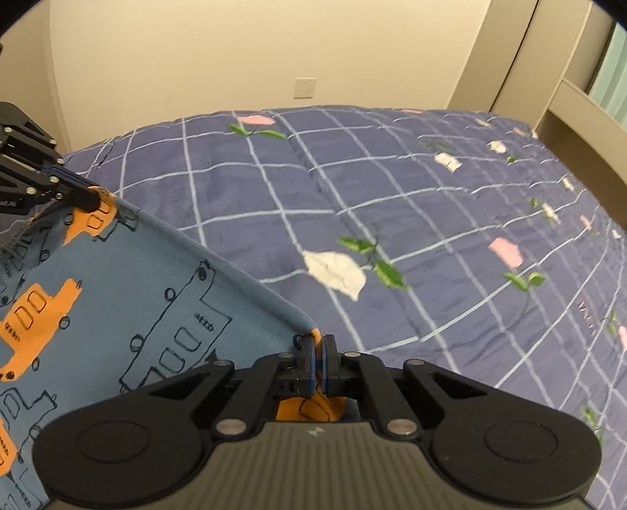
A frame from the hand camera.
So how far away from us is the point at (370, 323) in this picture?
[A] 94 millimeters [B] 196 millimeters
B
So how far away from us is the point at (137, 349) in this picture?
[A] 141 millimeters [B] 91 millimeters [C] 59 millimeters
A
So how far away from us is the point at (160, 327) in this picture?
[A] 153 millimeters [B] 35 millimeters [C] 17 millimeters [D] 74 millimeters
A
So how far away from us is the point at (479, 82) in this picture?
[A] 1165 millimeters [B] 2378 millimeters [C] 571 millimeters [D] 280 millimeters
A
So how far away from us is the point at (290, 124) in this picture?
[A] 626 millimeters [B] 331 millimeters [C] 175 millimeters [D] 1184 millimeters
B
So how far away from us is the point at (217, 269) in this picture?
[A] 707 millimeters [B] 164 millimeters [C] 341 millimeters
B
